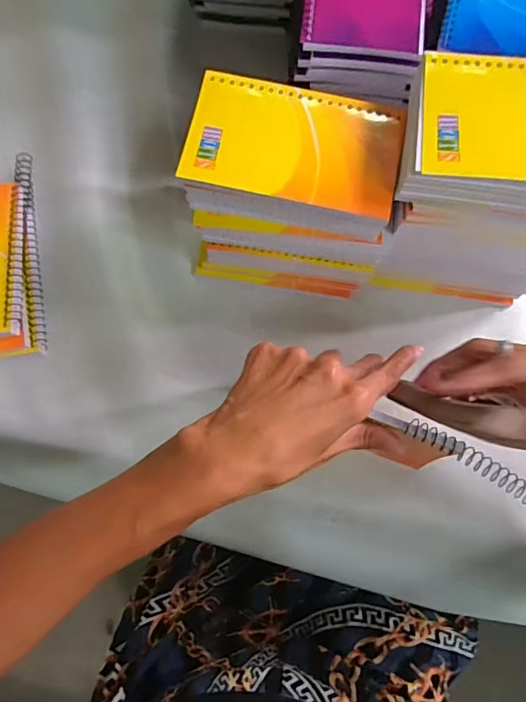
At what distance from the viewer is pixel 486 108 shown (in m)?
0.296

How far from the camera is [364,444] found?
292 millimetres

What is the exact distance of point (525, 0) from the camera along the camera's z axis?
36.2cm

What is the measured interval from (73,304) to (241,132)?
0.194 m

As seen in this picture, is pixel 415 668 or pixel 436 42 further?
pixel 415 668

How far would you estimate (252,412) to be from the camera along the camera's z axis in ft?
0.834

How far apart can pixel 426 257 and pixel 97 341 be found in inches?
10.39

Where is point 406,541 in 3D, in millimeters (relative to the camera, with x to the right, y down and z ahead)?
(118, 159, 368)

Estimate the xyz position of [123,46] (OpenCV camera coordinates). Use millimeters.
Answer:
(-133, -283, 500)

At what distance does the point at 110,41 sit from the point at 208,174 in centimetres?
29.3

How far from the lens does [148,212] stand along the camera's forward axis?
16.68 inches

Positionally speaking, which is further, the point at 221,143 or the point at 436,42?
the point at 436,42

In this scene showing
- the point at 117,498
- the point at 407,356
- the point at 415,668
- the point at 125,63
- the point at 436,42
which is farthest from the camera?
the point at 125,63

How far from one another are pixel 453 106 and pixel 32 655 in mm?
1357

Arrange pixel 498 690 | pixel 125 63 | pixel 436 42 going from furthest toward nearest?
pixel 498 690
pixel 125 63
pixel 436 42

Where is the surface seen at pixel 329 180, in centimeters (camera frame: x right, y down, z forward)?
(4.0, -9.9, 30.4)

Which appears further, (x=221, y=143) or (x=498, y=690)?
(x=498, y=690)

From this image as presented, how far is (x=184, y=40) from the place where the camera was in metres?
0.500

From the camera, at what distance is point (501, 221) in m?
0.317

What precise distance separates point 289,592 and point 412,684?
0.139 metres

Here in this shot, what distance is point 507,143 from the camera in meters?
0.289

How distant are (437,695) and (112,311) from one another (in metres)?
0.466

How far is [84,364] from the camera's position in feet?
1.238
